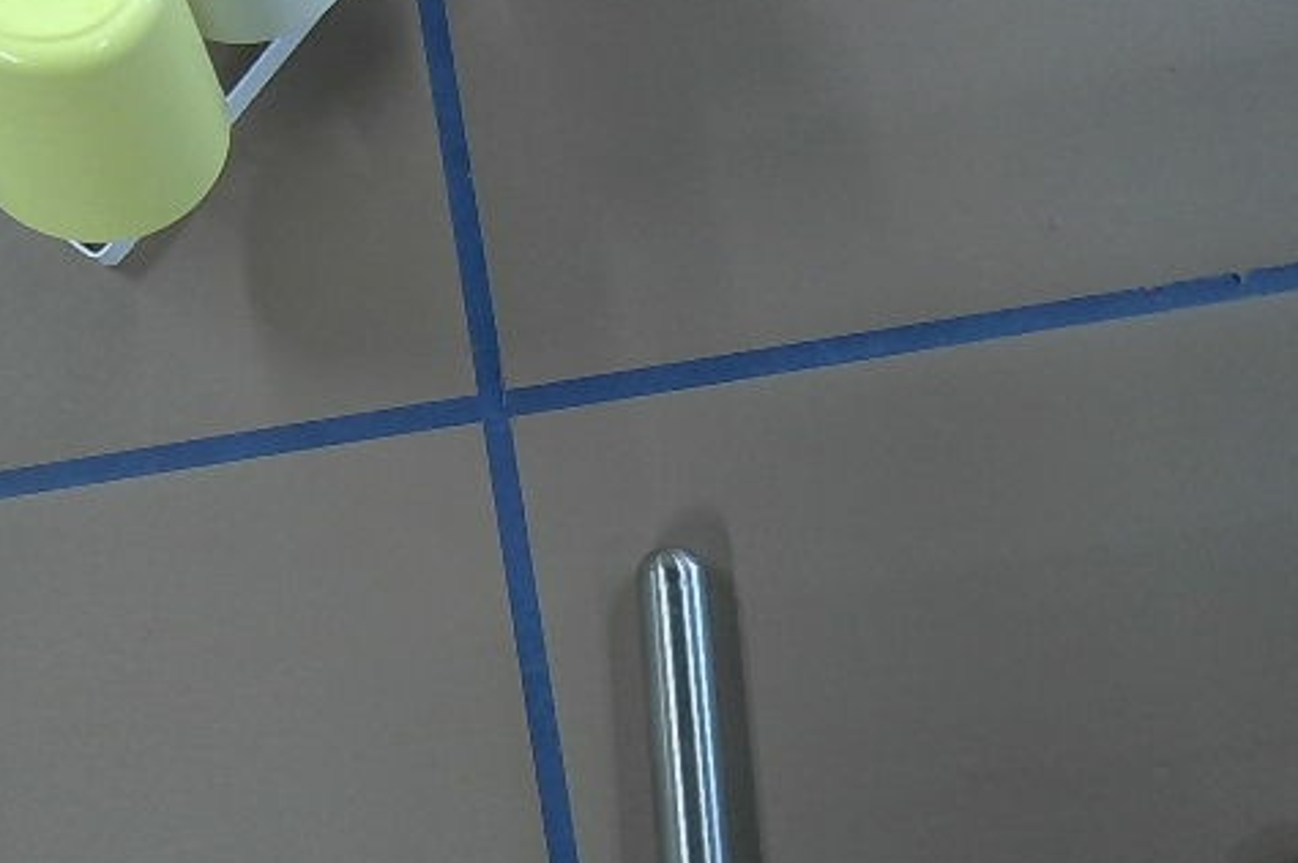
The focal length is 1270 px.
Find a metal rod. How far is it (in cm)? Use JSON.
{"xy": [676, 588], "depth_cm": 42.7}
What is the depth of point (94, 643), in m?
0.45
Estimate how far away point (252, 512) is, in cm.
44.9
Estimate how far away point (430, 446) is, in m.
0.45
